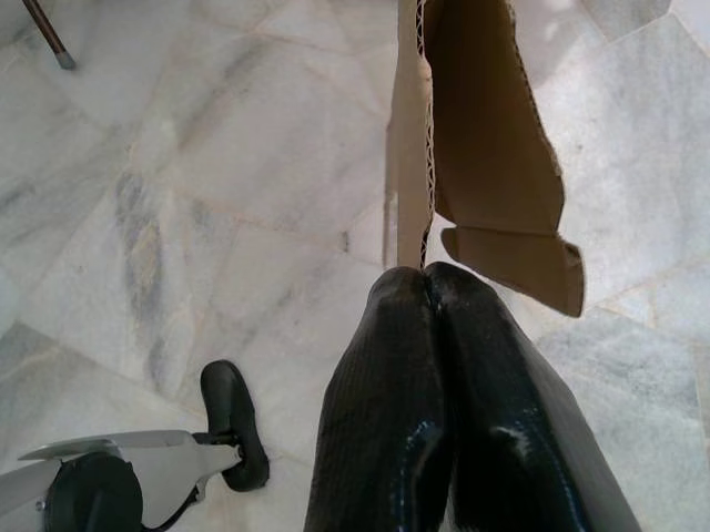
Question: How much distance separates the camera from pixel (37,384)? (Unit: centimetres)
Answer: 79.3

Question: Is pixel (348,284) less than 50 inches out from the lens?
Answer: Yes

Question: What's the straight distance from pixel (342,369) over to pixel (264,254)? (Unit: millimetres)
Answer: 663

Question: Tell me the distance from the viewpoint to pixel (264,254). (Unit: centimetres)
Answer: 71.4

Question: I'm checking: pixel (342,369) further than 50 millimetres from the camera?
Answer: Yes

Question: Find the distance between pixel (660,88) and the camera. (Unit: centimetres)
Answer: 63.8

